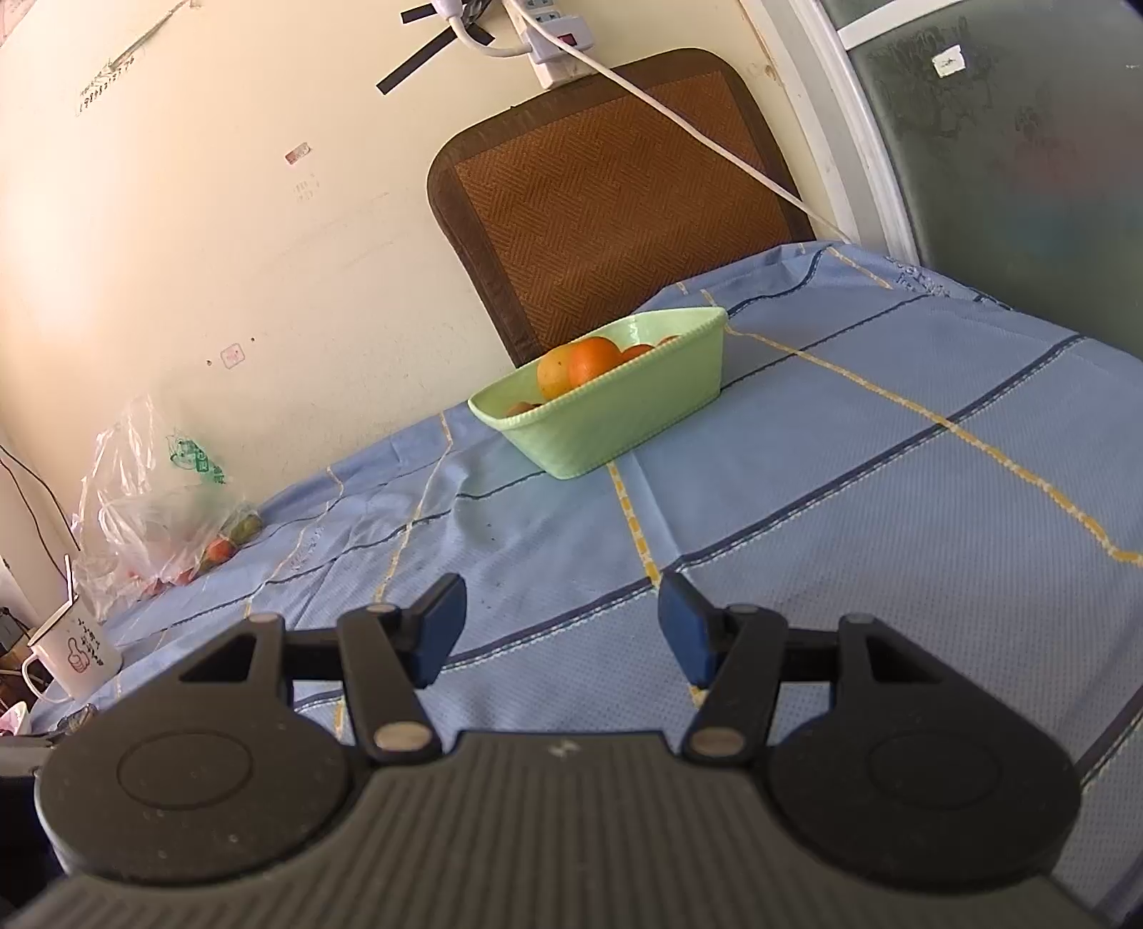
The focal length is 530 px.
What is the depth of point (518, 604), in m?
0.24
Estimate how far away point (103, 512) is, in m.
0.46
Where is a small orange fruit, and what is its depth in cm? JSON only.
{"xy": [593, 356], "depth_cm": 38.8}
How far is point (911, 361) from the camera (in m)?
0.27
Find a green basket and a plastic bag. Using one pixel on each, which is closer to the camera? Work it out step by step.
Green basket: pixel (616, 411), depth ≈ 31.9 cm
Plastic bag: pixel (164, 514), depth ≈ 53.3 cm
Depths: 31.9 < 53.3
Answer: green basket
